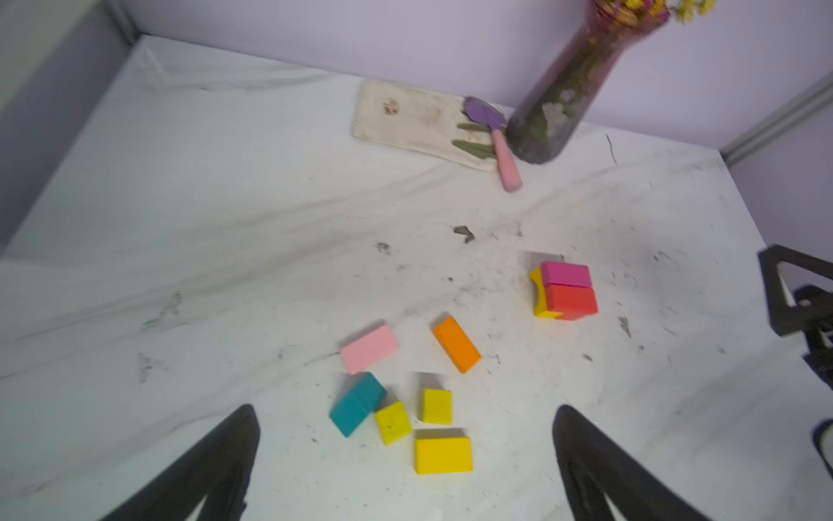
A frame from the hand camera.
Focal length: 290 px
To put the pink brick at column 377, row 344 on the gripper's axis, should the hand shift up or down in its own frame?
Down

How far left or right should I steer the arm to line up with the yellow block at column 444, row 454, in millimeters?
Right 38 millimeters

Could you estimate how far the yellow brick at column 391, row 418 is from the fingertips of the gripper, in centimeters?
21.9 centimeters

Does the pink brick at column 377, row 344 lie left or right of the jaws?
Left

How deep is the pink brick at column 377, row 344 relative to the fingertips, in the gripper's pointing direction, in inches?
7.6 inches

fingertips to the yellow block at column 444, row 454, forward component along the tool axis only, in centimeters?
12.0 centimeters

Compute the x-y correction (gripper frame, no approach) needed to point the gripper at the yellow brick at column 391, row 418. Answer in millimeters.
Left 14 millimeters and down 175 millimeters

